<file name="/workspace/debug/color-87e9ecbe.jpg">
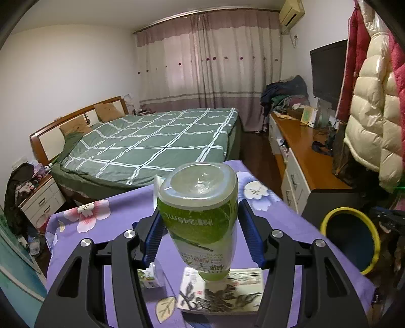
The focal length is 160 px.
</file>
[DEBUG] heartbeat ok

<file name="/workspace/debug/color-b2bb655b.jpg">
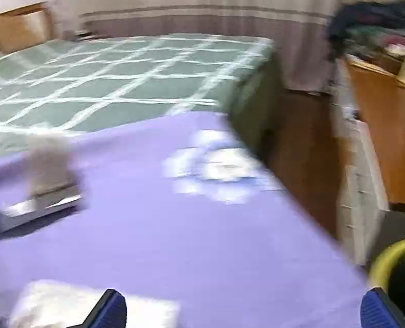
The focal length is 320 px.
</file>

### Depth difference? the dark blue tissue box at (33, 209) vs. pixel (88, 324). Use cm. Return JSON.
{"estimate_cm": 22.9}

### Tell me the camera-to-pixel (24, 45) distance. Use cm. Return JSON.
{"estimate_cm": 213.0}

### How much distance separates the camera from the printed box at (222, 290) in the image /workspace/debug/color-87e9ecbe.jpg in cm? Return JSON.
{"estimate_cm": 16.1}

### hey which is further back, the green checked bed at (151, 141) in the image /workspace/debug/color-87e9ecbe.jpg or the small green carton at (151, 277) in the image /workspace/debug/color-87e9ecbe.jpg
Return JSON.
{"estimate": "green checked bed"}

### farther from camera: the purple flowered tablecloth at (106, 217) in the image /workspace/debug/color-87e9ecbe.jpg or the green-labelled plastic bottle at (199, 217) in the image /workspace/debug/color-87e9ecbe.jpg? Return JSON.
{"estimate": "purple flowered tablecloth"}

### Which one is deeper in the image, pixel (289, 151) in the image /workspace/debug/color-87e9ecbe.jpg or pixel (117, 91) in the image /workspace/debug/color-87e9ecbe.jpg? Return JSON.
{"estimate": "pixel (117, 91) in the image /workspace/debug/color-87e9ecbe.jpg"}

